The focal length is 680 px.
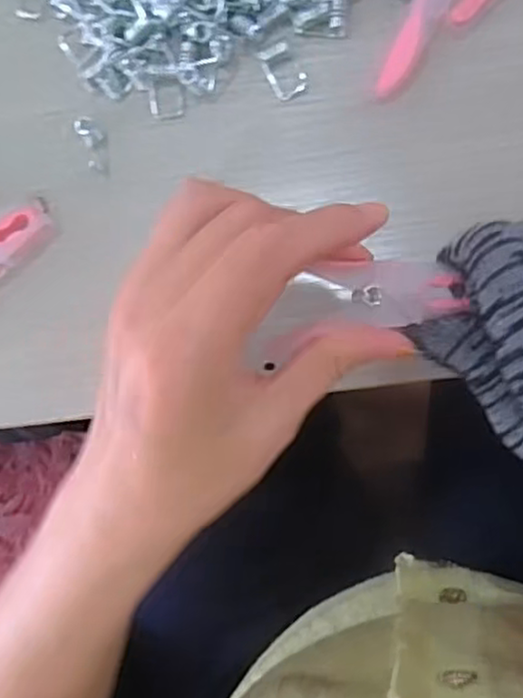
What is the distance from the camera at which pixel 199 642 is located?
0.482 m

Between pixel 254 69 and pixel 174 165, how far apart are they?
54 millimetres

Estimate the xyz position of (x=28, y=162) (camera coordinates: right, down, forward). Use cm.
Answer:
(-10.3, -8.2, 33.1)

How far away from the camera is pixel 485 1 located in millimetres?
286

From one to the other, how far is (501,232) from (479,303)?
0.024 metres

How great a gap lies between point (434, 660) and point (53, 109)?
0.296 metres

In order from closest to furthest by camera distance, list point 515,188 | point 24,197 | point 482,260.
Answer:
point 482,260 < point 515,188 < point 24,197

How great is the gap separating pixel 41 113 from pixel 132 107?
0.043m

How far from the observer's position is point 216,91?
1.027 ft

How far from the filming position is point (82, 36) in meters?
0.321

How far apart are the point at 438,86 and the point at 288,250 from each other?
0.142m

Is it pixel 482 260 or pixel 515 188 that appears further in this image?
pixel 515 188

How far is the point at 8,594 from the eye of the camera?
0.275m

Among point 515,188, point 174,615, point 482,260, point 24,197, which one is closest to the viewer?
point 482,260

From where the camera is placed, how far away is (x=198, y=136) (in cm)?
31.5

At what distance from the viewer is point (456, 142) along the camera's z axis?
0.972ft

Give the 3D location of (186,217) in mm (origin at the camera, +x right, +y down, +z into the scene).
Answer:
(-22, -39, 217)

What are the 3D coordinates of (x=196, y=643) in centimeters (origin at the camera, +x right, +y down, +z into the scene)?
(-4.6, 21.4, 48.2)

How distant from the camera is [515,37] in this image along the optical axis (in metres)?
0.288

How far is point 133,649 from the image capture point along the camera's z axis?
47.8 centimetres

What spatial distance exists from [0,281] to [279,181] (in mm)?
134

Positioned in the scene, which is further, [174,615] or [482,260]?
[174,615]
